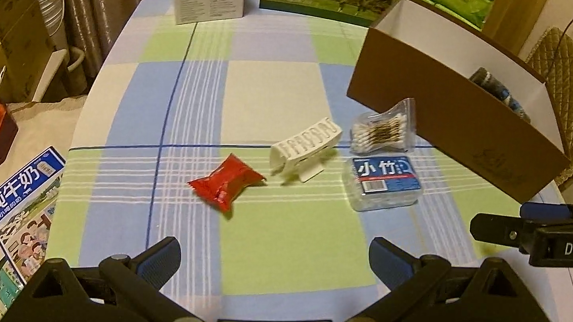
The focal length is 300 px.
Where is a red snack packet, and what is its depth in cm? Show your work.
Position in the image: (226, 183)
Edges: (205, 202), (246, 163)
Apparent span = √((246 - 205)² + (202 - 163)²) = 57 px
Real span ≈ 5.7 cm
Depth = focal length × real span / apparent span = 300 × 5.7 / 57 = 30.0 cm
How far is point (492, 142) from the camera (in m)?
0.32
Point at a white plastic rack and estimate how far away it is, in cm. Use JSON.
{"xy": [305, 150], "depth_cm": 30.8}
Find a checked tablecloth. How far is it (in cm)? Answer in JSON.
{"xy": [267, 86], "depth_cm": 41.8}
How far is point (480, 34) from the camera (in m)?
0.42
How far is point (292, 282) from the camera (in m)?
0.26
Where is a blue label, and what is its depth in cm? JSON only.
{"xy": [385, 183], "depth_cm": 30.7}
